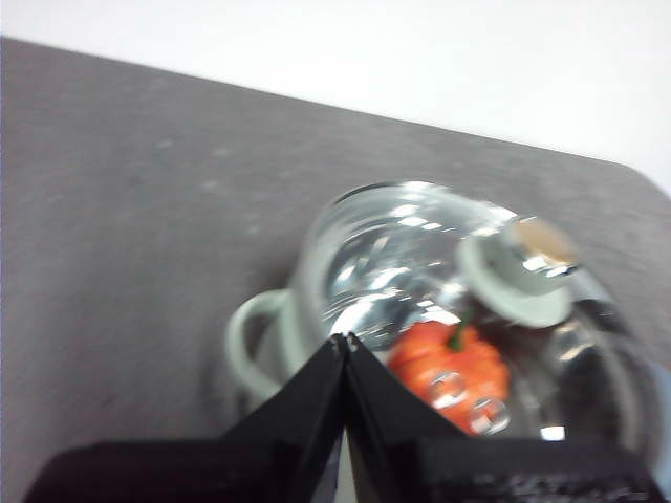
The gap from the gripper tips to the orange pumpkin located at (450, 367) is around 0.19m.
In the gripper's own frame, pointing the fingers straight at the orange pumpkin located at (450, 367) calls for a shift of 0.07m to the right and 0.10m down.
